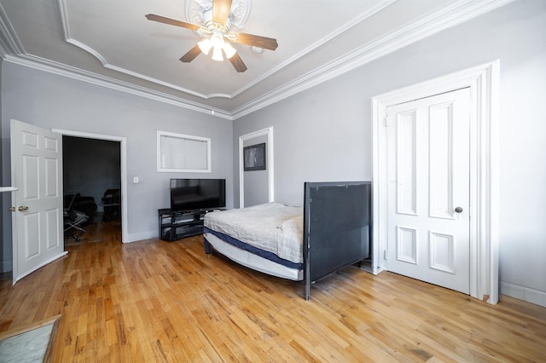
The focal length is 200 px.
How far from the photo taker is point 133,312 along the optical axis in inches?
70.7

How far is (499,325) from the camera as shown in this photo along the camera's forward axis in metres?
1.59

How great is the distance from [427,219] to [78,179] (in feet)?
31.2

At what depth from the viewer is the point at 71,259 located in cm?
303

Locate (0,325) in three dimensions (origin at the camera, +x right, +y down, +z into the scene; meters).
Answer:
(-2.21, 1.16, 1.65)

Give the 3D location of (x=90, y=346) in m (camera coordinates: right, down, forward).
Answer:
(-1.27, 1.15, 1.43)

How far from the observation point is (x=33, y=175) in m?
2.74

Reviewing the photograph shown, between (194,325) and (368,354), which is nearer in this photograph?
(368,354)

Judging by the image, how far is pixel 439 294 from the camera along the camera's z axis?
2041mm

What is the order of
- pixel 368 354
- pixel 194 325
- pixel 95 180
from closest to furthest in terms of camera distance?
pixel 368 354
pixel 194 325
pixel 95 180

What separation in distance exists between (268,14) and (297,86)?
60.1 inches

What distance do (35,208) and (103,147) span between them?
228 inches

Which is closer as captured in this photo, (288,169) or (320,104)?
(320,104)

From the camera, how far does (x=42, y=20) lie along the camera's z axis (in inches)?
89.0

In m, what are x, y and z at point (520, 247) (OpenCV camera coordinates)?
(2.21, 0.59, 1.82)

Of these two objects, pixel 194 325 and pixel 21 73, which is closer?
pixel 194 325

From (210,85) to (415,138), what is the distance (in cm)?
342

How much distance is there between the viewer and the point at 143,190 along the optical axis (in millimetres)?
4074

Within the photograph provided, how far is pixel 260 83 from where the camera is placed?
12.1 feet

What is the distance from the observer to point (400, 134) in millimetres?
2430

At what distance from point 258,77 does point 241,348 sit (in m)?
3.65

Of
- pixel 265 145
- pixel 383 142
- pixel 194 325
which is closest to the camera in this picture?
pixel 194 325

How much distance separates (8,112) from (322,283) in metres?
4.80
